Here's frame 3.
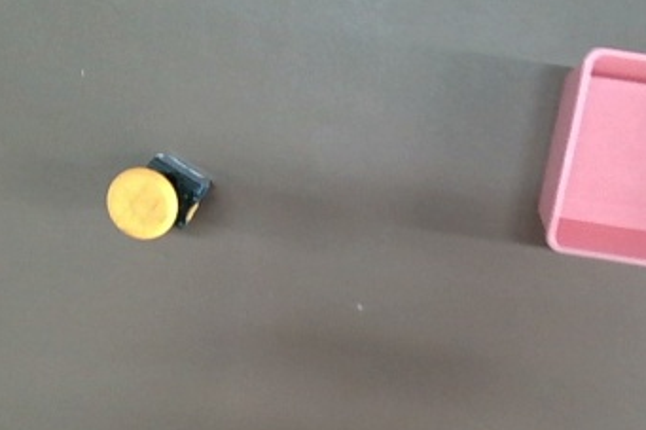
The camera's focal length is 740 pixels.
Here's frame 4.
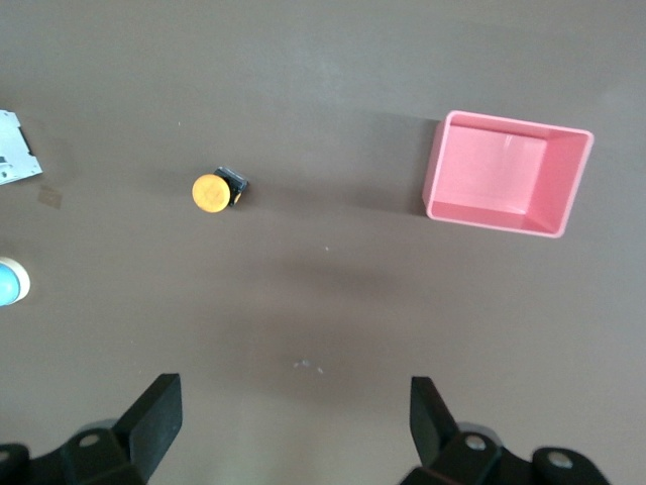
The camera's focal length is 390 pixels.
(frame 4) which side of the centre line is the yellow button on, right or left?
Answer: Left.
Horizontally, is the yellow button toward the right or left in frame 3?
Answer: Left.
